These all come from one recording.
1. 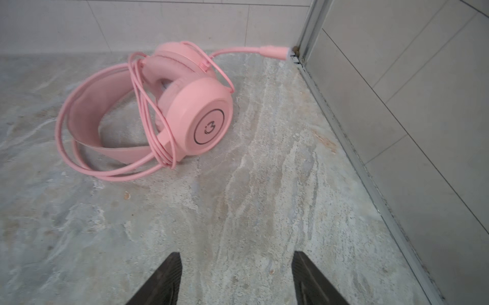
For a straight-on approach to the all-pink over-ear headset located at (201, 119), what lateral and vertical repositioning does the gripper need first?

left: 0.037 metres; up: 0.041 metres

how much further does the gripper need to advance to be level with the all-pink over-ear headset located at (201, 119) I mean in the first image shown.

0.139 metres

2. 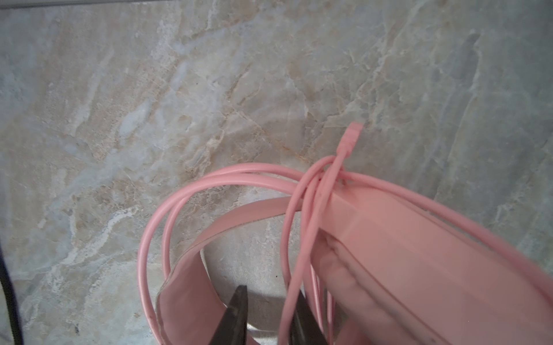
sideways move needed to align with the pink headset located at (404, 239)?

right: 0.051 metres

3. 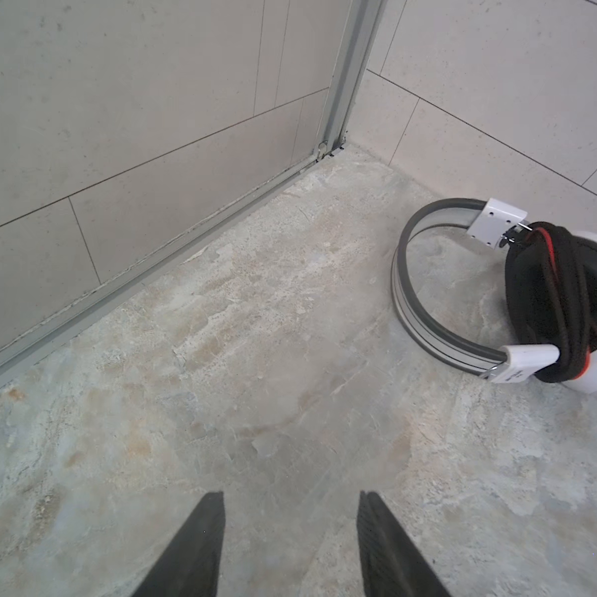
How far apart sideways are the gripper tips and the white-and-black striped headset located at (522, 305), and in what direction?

right: 0.218 metres

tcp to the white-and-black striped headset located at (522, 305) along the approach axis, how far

0.216 metres

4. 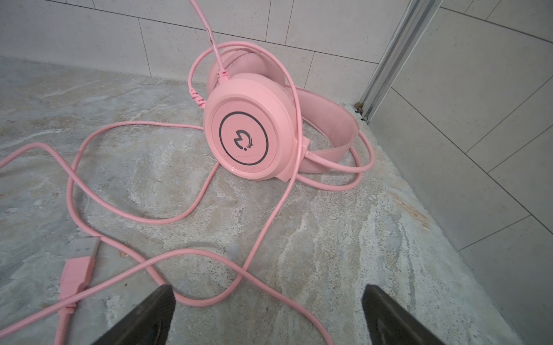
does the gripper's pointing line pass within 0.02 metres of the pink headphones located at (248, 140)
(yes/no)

no

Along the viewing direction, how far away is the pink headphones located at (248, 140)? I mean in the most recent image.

0.188 metres

